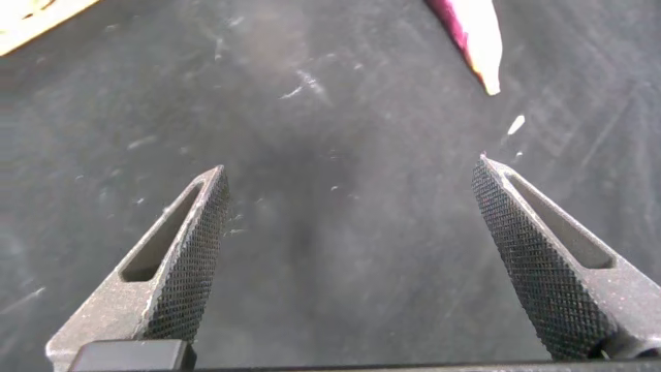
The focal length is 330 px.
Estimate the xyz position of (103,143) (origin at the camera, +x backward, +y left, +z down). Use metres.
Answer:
(-0.188, 0.125, -0.023)

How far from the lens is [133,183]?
18.6cm

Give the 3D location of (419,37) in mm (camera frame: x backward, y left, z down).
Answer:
(-264, -76, -117)

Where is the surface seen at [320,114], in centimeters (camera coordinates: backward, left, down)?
(-22.5, 0.2, -4.7)

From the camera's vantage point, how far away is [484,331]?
0.215m

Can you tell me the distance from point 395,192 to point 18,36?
24.1cm

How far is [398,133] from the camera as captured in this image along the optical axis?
236mm

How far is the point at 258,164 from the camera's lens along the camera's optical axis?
0.206 m

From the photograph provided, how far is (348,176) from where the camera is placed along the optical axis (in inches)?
8.61

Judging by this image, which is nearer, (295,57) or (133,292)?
(133,292)

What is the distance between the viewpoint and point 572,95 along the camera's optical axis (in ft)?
0.941

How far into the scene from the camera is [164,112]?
20.0 centimetres

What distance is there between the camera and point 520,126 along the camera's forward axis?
0.265m

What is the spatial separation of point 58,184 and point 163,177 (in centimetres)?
5.2

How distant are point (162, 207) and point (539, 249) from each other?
17.8 centimetres

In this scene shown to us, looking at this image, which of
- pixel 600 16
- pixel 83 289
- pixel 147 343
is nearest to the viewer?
pixel 147 343

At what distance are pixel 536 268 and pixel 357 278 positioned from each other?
0.418 feet

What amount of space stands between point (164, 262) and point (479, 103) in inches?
10.06

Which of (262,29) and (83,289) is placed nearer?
(83,289)

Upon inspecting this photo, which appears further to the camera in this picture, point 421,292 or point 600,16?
point 600,16

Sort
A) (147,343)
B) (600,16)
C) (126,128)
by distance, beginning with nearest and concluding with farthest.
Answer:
(147,343) → (126,128) → (600,16)

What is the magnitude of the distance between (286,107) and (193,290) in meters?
0.152

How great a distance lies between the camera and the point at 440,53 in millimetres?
265
